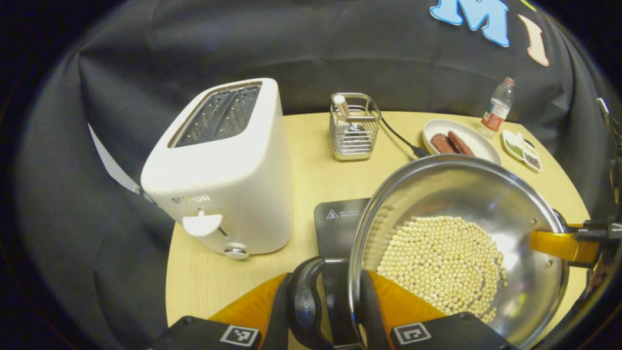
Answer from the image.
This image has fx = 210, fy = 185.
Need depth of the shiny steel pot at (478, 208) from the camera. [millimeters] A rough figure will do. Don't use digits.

one hundred forty-three millimetres

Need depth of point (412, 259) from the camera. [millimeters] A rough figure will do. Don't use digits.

one hundred thirty-four millimetres

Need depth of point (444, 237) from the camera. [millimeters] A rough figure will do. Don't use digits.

one hundred forty-two millimetres

